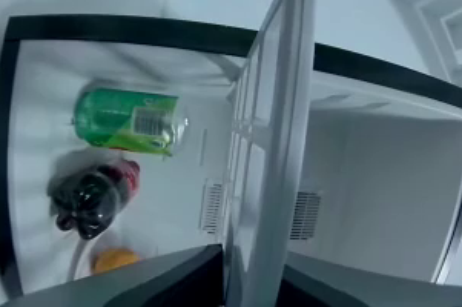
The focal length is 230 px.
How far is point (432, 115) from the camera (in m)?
0.19
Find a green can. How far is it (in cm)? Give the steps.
Location: (125, 117)
Endpoints: (124, 150), (134, 91)
Apparent size = √((134 − 124)² + (150 − 91)²) = 60 px
Physical size ≈ 5.9 cm
Distance = focal length × physical size ÷ apparent size = 230 × 5.9 ÷ 60 = 22.6 cm
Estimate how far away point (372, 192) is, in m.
0.30
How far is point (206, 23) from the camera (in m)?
0.15
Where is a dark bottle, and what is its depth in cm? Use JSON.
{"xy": [92, 192], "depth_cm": 18.3}
